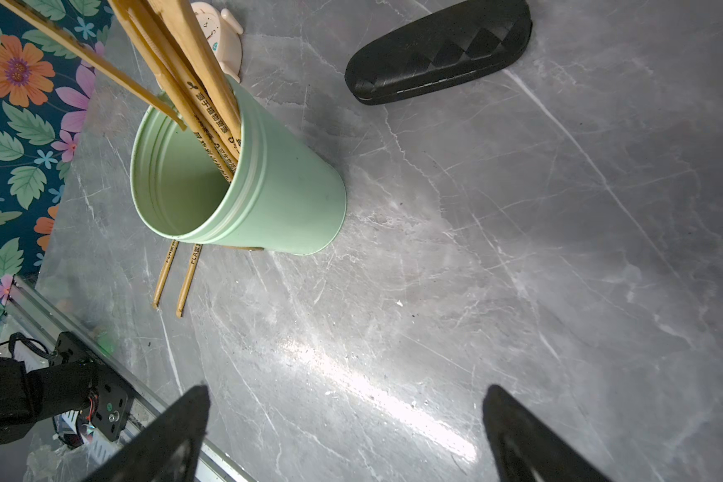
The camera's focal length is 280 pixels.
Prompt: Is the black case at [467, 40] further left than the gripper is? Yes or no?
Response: no

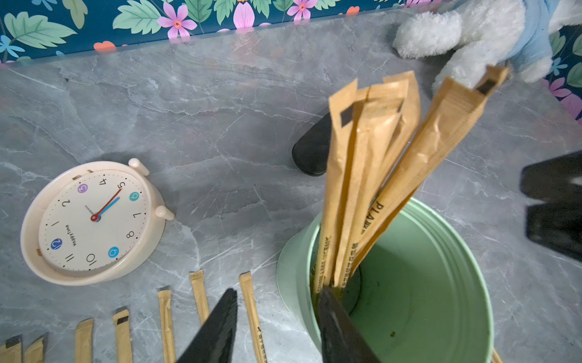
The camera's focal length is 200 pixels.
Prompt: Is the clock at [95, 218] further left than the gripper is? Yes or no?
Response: yes

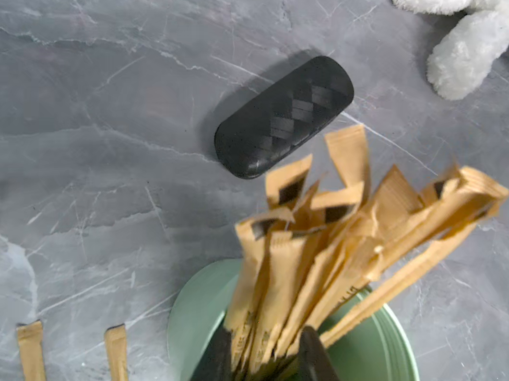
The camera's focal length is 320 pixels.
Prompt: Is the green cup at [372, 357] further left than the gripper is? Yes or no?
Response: no

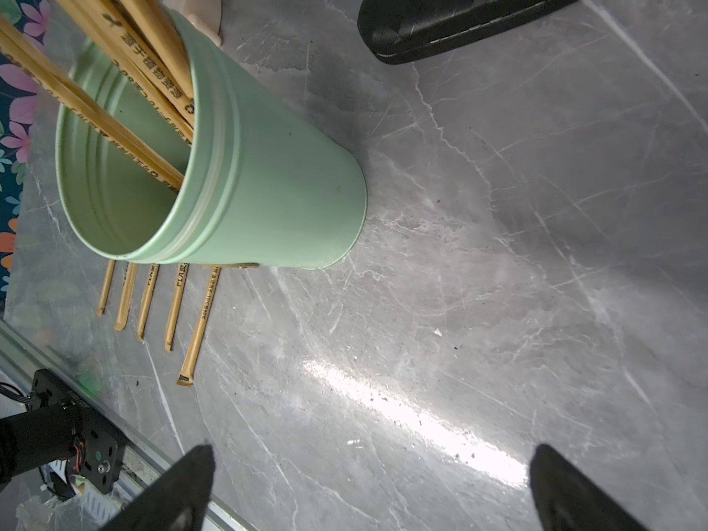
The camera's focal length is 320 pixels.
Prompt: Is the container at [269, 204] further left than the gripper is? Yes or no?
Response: yes

